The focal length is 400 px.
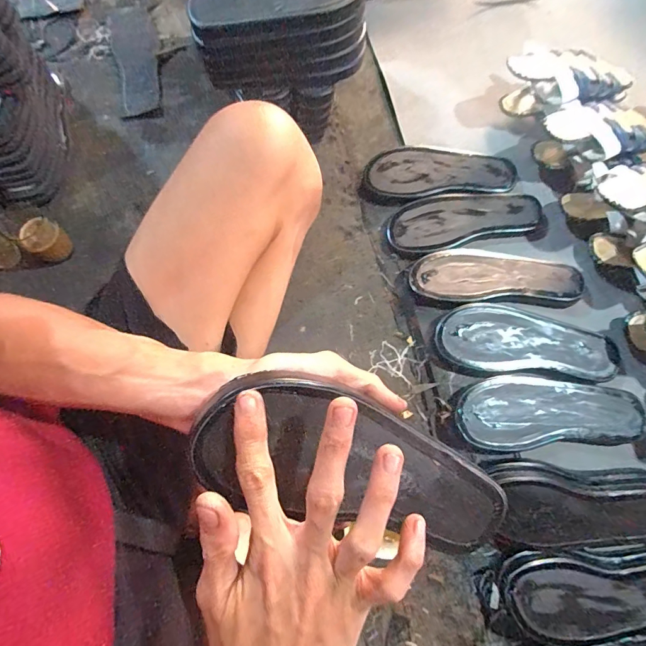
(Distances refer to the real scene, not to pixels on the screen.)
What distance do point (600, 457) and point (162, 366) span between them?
0.59 m

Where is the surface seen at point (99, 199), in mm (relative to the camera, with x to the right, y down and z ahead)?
(-390, -214, 688)

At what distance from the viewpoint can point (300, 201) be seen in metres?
0.37

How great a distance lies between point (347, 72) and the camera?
1.986ft

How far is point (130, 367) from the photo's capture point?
0.946 ft

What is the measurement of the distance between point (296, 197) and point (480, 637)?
0.58m

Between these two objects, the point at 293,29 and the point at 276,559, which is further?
the point at 293,29

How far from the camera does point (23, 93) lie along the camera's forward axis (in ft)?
1.92

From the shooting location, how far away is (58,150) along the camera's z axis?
0.68m

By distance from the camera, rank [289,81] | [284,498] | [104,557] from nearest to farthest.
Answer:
1. [284,498]
2. [104,557]
3. [289,81]

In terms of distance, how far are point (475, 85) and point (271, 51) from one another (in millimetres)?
417

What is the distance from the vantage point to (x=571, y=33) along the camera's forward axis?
2.538ft

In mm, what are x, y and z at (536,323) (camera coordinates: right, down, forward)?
(313, 0, 580)

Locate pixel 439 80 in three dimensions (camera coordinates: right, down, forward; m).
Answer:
(0.221, -0.458, 0.748)

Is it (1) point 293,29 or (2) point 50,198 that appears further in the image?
(2) point 50,198

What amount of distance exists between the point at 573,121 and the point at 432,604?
743 millimetres

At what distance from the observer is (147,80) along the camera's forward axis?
0.74 meters

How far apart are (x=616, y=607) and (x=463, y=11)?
103.3 cm

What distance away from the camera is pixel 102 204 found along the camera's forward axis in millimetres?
686

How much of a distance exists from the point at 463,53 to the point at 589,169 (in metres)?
0.34

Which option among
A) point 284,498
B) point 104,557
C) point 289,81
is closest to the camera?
point 284,498

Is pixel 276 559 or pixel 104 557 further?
pixel 104 557

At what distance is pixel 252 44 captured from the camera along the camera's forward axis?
534 millimetres
